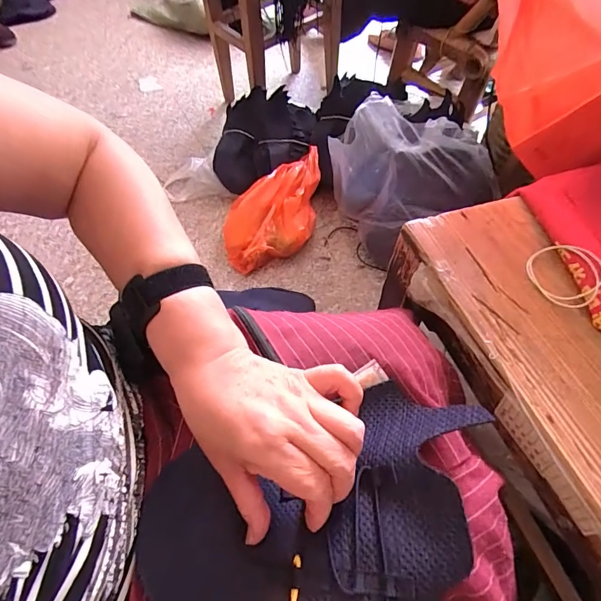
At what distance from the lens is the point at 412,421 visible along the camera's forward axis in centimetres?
29.9

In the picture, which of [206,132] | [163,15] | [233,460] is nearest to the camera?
[233,460]

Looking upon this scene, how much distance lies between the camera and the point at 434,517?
25.7 centimetres

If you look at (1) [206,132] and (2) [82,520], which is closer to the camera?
(2) [82,520]

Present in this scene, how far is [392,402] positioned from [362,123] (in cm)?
60.2

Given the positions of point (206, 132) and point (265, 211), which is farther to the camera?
point (206, 132)

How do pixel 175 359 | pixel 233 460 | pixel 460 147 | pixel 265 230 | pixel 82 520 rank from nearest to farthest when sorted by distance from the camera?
pixel 82 520, pixel 233 460, pixel 175 359, pixel 460 147, pixel 265 230

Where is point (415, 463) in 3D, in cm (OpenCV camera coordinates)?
(7.8, 11.0, 27.1)

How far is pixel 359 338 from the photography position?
0.345 m

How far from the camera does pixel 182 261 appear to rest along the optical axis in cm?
31.3

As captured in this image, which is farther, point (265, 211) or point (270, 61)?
point (270, 61)

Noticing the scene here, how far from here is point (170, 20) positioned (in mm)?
1491

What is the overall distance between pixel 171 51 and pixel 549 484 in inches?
67.49

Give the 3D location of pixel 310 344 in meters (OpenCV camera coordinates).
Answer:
(0.009, 0.038, 0.352)

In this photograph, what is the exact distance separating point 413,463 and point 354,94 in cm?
96.4

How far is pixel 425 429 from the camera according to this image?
286mm

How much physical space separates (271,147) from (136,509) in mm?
906

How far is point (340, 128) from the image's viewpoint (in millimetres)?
960

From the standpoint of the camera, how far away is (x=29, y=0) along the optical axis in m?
1.586

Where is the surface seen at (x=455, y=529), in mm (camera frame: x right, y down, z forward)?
(97, 144, 251)

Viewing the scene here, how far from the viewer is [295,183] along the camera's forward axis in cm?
96.0

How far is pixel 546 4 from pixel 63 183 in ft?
1.405

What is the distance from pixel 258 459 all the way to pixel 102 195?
22.4 centimetres
